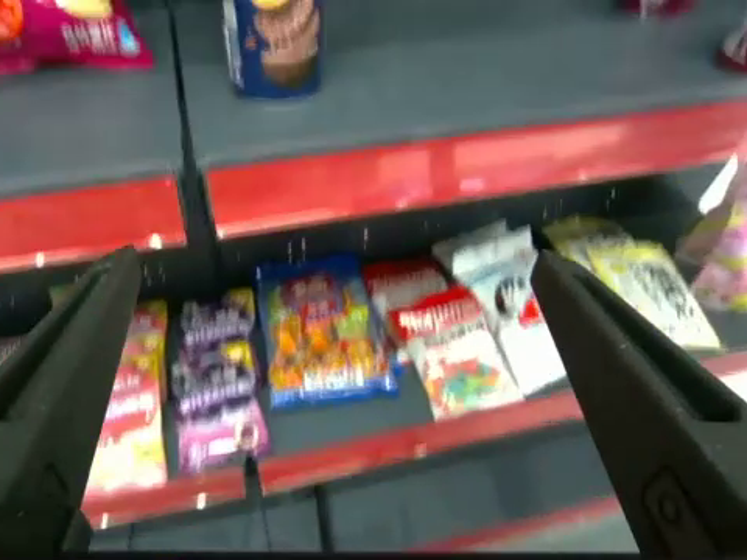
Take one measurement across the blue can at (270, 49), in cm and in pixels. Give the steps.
Real size ≈ 6.2 cm
Opposite edges: (227, 49), (319, 49)
Size in the image = 319 − 227 = 92 px
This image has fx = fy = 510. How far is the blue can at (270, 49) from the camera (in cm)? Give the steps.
Depth = focal length × real size / size in the image = 510 × 6.2 / 92 = 34.4 cm
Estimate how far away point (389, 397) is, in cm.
65.2
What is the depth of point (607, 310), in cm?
10.3
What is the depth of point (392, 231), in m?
0.80
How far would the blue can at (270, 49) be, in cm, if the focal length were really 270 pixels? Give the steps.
Depth = focal length × real size / size in the image = 270 × 6.2 / 92 = 18.2 cm
